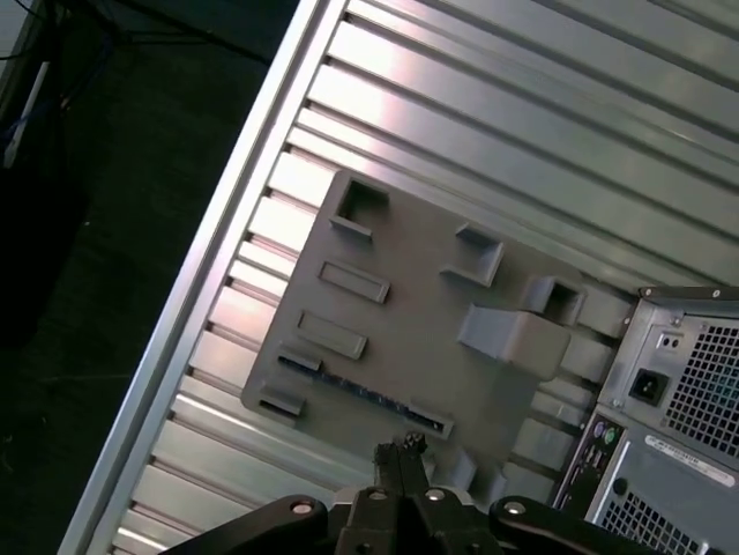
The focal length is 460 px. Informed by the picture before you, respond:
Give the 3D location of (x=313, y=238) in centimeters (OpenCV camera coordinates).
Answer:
(-4.4, -3.6, 36.8)

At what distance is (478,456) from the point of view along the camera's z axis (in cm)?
36.7

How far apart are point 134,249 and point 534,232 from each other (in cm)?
109.0

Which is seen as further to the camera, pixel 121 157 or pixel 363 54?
pixel 121 157

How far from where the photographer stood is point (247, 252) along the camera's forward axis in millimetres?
374

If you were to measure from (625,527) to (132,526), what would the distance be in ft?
1.203

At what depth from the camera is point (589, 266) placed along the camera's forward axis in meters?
0.376

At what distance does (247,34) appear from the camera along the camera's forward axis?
119.8 centimetres

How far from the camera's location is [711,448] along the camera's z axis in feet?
0.856

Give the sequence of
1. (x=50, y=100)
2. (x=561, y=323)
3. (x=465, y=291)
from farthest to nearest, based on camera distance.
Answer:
(x=50, y=100) → (x=465, y=291) → (x=561, y=323)

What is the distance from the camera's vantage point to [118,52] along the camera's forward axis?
120.2 cm

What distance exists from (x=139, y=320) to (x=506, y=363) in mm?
1141

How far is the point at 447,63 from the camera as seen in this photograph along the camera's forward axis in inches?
14.88

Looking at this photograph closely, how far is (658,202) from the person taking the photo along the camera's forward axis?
378mm

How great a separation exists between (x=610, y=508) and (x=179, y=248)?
1.111 meters

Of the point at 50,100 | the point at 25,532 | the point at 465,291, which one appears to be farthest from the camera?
the point at 25,532

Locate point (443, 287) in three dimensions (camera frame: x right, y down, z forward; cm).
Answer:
(6.1, 0.3, 36.8)

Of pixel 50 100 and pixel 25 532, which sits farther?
pixel 25 532

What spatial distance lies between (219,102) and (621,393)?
3.818 ft

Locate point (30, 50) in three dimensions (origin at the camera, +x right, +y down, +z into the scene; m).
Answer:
(-0.786, -0.544, 1.056)

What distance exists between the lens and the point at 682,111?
1.242 feet

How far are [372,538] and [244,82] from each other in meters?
1.284

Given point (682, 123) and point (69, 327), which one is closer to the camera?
point (682, 123)
